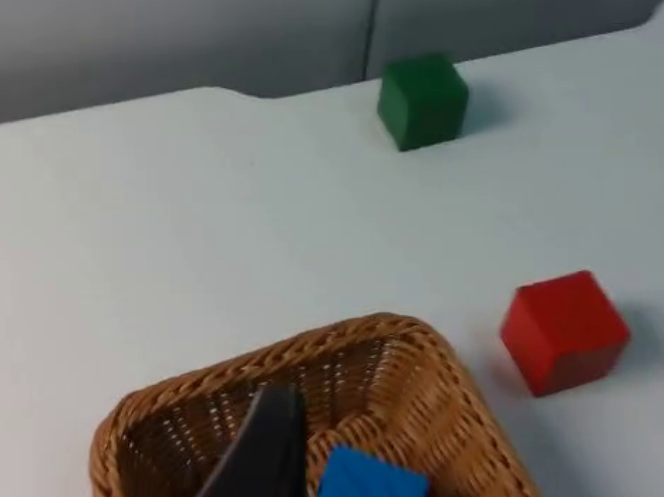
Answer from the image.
- Grasp planning: width of the red cube? A rough figure will do.
- Around 0.07 m across.
- Need depth of the red cube from the camera. A rough figure will do.
- It's about 0.50 m away.
- Report the point-to-point distance between the red cube @ [566, 335] and the basket @ [386, 386]. A rough figure will do.
- Roughly 0.11 m in a straight line.
